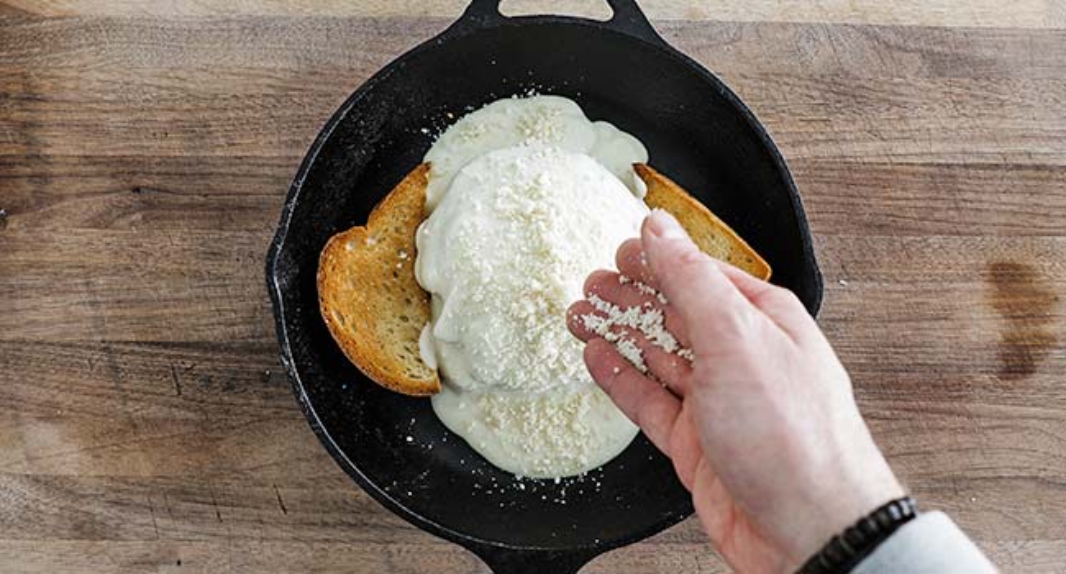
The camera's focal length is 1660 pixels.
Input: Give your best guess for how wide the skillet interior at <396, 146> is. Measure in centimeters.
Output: 25.4
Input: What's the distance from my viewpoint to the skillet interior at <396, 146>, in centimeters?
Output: 82.3
